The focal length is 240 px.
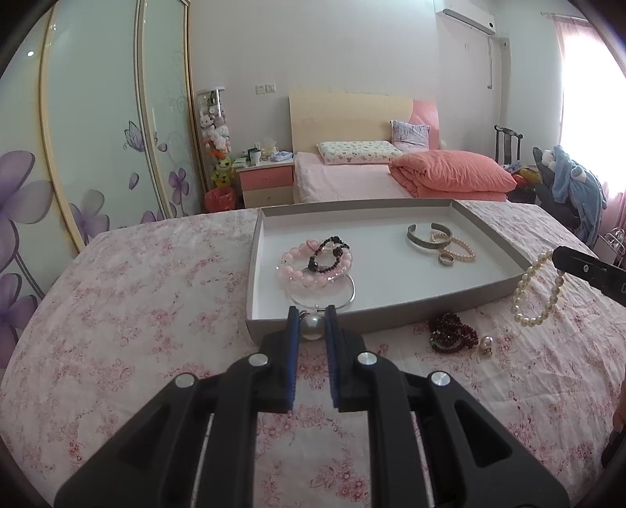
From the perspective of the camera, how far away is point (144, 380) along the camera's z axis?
0.151m

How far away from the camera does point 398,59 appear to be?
161.9cm

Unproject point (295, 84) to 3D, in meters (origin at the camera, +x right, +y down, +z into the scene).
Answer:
(-0.148, -1.494, 1.720)

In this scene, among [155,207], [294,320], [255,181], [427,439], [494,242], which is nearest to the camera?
[427,439]

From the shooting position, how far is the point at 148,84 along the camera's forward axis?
0.932 m

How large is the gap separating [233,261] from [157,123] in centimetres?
151.8

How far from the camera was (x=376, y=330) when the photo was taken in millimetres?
194

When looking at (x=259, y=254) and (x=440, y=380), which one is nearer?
(x=440, y=380)

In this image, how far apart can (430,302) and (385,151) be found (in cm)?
179.5

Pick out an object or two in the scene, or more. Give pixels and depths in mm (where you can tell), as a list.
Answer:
- dark red beads [449, 338]: 175 mm
- silver bangle [324, 299]
- floral bedspread [137, 312]: 216 mm
- pearl bracelet [538, 290]
- single pearl earring [311, 326]: 116 mm
- grey tray [391, 312]: 179 mm

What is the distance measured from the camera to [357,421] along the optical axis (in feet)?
0.438

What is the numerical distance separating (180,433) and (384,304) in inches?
8.22

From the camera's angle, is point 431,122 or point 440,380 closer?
point 440,380

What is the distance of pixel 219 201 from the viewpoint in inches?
69.22

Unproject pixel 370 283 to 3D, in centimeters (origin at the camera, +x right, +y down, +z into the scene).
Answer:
(6.2, 3.0, 24.7)

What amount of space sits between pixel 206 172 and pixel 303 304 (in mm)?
2244

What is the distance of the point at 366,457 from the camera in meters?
0.111

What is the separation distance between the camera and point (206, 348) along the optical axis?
0.609 feet
